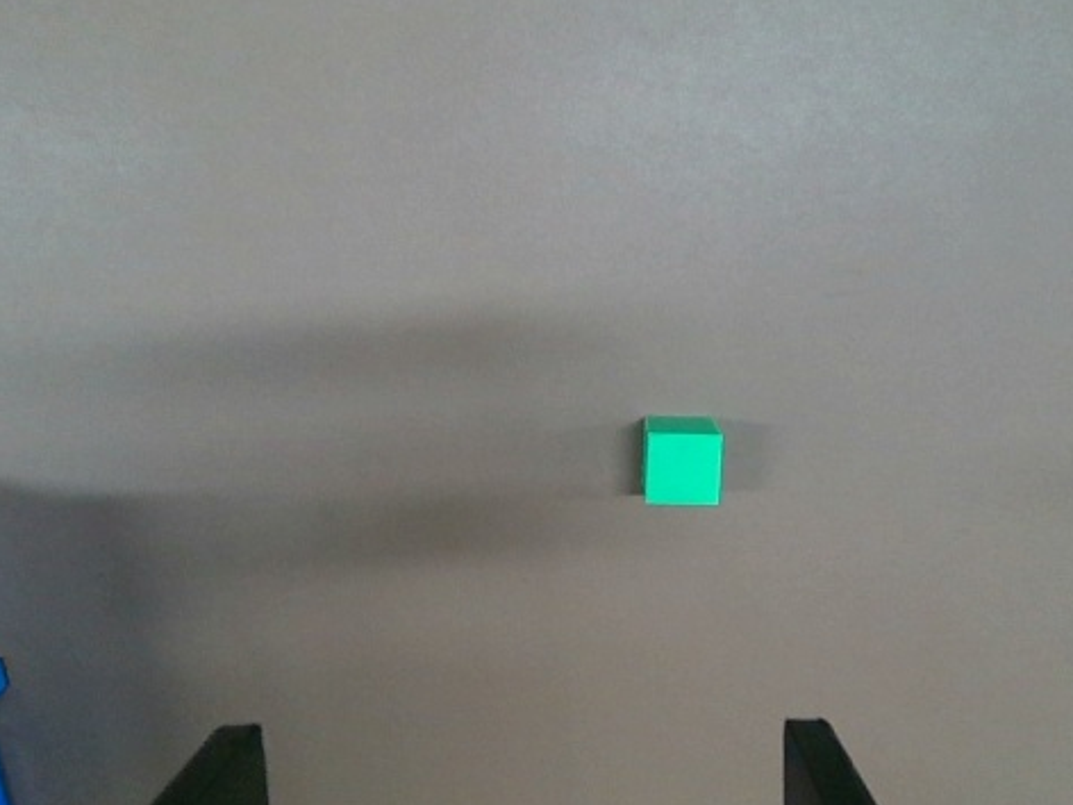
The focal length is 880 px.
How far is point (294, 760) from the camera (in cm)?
49.7
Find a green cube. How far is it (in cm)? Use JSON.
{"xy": [683, 446], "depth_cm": 41.3}
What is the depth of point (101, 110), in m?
0.412
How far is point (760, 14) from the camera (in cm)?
39.3
